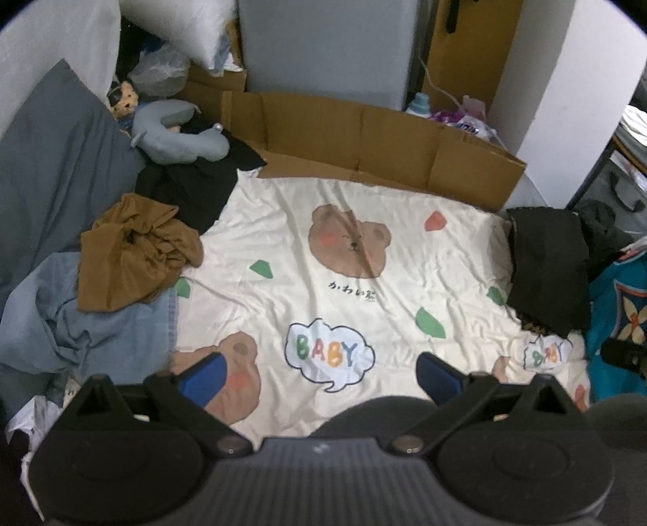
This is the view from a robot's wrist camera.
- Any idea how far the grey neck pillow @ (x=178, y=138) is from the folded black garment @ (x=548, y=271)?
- 87.6 cm
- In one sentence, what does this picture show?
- A two-jawed gripper is held over a cream cloth printed with bears, with clothes, a neck pillow and cardboard around it.
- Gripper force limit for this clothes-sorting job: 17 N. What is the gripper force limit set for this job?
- The gripper force limit is 17 N.
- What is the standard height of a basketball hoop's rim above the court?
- A standard basketball rim is 10 feet, or about 3.05 metres, above the court.
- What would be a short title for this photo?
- Gripper above scattered laundry
